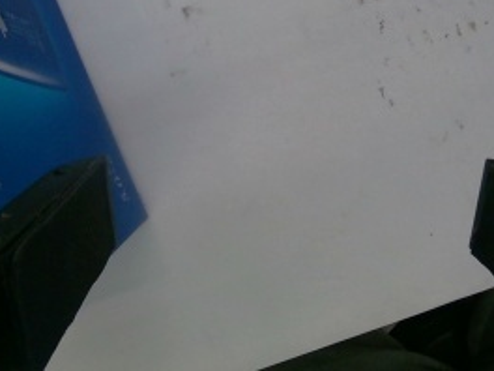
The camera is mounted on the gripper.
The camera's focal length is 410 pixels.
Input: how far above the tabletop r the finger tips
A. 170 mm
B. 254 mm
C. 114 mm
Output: A
